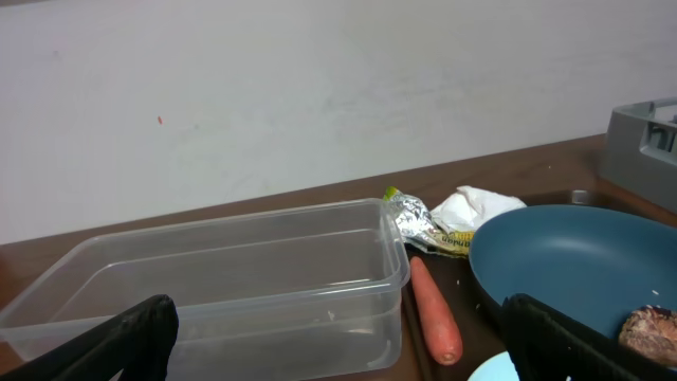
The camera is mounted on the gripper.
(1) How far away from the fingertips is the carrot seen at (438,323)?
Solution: about 21.6 cm
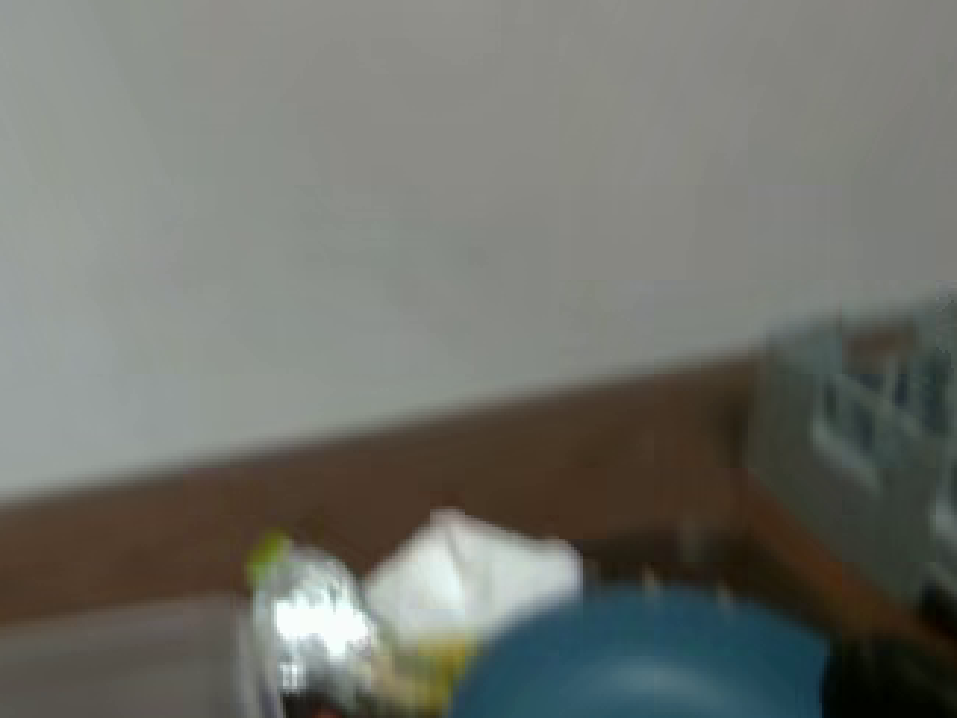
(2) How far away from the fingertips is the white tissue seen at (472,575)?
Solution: about 43.2 cm
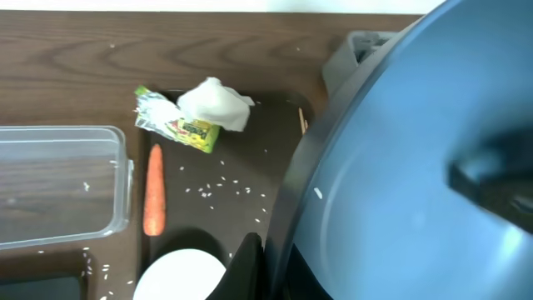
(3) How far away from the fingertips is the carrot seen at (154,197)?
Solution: about 33.0 cm
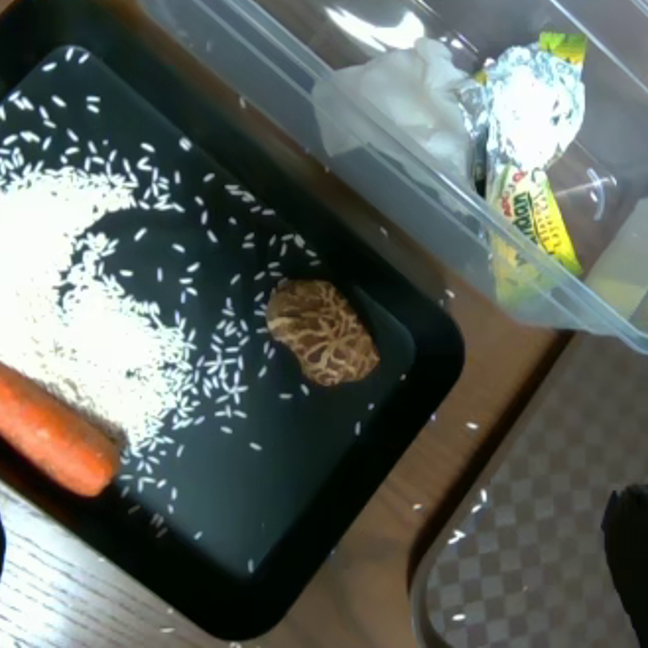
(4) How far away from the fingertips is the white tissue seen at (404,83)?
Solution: about 29.2 cm
